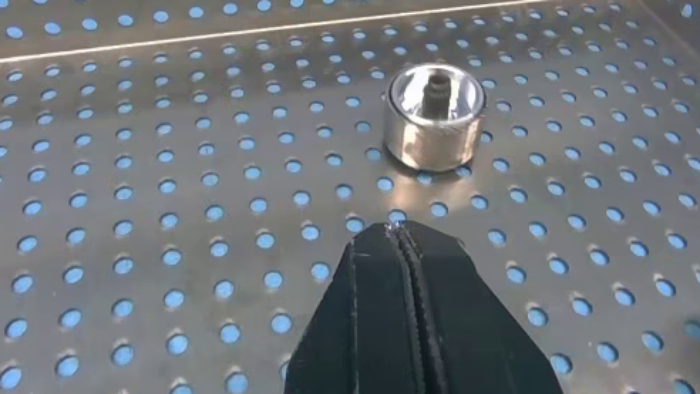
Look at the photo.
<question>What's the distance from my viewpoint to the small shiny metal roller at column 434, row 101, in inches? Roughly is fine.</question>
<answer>Roughly 8in from the viewpoint.</answer>
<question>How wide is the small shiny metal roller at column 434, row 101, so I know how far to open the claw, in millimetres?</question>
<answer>Somewhere near 34mm.</answer>
